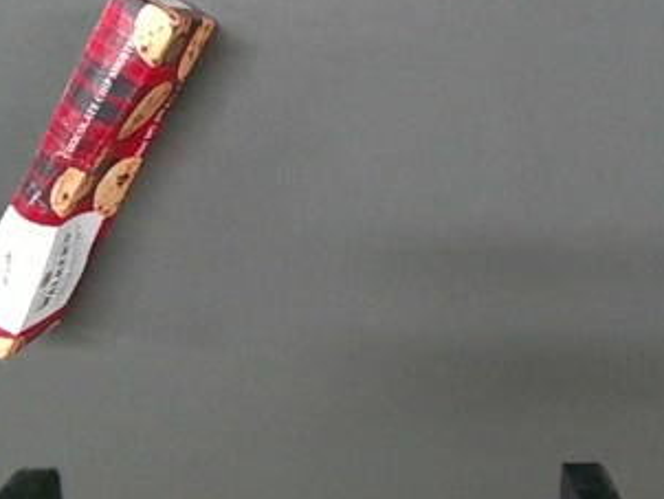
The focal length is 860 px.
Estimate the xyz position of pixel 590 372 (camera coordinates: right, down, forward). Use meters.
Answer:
(0.173, 0.082, 0.570)

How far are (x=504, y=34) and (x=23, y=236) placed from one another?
30.6 cm

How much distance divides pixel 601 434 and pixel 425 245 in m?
0.183

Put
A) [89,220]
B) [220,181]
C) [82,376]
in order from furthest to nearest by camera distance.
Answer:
1. [82,376]
2. [220,181]
3. [89,220]

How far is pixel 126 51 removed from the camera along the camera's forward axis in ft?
1.463

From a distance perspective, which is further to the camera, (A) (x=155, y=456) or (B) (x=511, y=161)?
(A) (x=155, y=456)

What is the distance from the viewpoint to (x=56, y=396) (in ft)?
1.912

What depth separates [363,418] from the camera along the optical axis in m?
0.582

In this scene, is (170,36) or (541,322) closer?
(170,36)

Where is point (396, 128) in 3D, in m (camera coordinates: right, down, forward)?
(0.041, -0.076, 0.532)

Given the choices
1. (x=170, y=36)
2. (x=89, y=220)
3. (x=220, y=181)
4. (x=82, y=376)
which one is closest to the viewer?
(x=170, y=36)

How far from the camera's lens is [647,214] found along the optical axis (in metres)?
0.542

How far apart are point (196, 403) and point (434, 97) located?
25.6 centimetres

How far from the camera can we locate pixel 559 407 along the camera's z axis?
576 millimetres

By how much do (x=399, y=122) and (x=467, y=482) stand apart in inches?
9.95

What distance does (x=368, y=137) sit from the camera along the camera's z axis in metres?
0.534

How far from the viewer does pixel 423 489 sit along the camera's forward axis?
0.595 m

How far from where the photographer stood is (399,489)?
23.42 inches

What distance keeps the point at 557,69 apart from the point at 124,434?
373 mm

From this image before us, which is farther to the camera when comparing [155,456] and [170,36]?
[155,456]

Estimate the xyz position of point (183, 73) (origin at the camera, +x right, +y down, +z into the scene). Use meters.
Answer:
(-0.086, -0.102, 0.492)

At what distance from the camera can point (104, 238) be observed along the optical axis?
0.551m

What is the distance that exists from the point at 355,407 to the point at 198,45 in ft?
0.847
